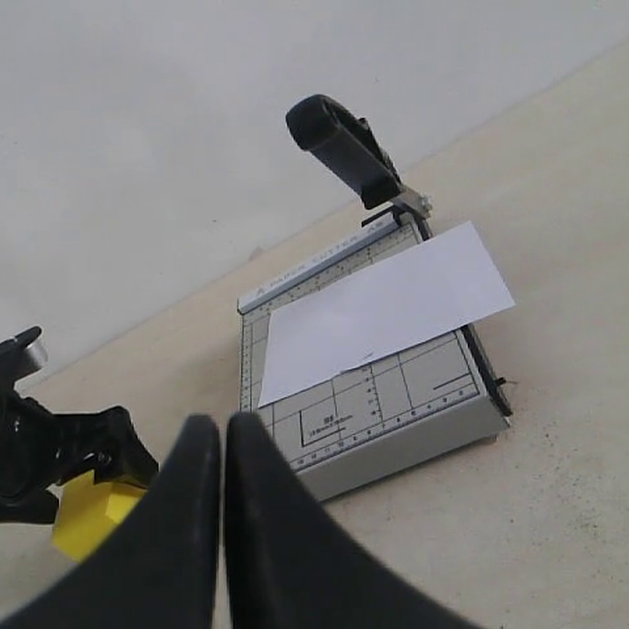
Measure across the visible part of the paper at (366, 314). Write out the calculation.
Physical span ≈ 18.6 cm
Opposite edges: (265, 356), (493, 262)
Span in the image = sqrt((493 - 265)^2 + (356 - 262)^2) = 247 px
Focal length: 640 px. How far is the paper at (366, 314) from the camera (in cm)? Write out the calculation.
Distance from the camera = focal length * physical span / span in the image = 640 * 18.6 / 247 = 48.2 cm
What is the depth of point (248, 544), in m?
0.08
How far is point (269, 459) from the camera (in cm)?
9.7
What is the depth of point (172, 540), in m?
0.08
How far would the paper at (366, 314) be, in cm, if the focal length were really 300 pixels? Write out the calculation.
Distance from the camera = focal length * physical span / span in the image = 300 * 18.6 / 247 = 22.6 cm
